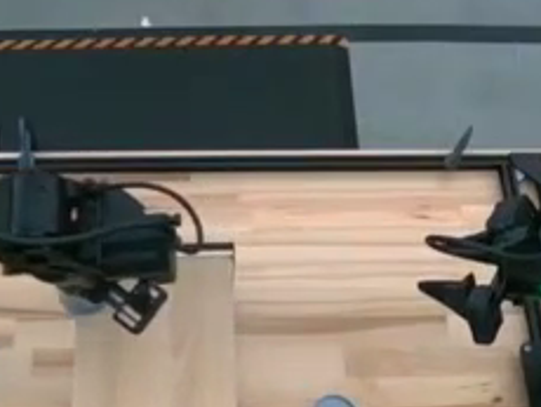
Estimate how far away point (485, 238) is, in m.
0.832
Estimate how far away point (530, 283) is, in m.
0.751
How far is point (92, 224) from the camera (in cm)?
64.6
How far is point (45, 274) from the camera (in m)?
0.660
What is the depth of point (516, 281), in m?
0.760
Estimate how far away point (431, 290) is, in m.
0.809
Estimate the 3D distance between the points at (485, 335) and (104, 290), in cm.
38.7
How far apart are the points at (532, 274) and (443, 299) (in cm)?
9.6
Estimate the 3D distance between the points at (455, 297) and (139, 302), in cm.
33.0
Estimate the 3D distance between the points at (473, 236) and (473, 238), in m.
0.003
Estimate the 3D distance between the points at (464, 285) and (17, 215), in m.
0.438
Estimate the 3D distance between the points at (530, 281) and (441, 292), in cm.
9.1
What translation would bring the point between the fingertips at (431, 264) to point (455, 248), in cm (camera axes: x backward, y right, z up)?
-1.1, 3.0, 1.9
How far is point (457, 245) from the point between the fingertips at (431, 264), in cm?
3.9
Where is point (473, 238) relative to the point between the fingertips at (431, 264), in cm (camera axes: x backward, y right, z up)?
0.8, 4.5, 2.9
